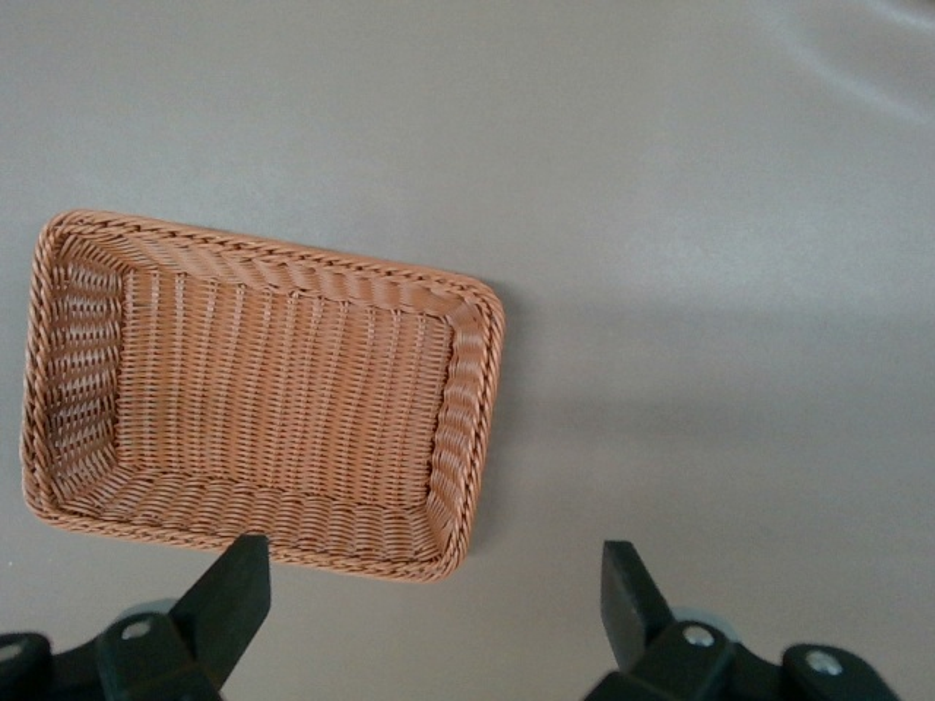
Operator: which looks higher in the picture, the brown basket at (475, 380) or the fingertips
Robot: In the picture, the brown basket at (475, 380) appears higher than the fingertips.
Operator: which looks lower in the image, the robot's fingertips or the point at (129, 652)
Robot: The point at (129, 652) is lower in the image.
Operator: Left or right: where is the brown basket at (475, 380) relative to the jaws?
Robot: Right, no doubt.
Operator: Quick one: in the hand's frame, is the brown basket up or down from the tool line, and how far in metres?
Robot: 0.019 meters up.
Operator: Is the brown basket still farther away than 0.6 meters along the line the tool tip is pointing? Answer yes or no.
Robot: no
